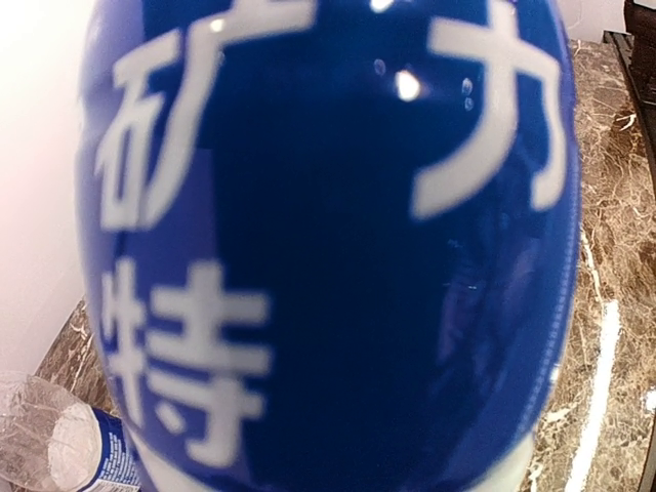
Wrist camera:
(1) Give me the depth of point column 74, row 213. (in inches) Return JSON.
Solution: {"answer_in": 18.8}
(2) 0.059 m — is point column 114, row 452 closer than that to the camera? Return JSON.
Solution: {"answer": false}
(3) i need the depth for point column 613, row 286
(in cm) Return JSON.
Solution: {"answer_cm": 22.2}
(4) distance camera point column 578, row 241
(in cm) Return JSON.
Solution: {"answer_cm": 26.0}
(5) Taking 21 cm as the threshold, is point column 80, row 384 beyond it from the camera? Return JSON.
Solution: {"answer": true}
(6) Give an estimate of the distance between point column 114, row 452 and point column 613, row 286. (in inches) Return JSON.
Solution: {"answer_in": 14.7}
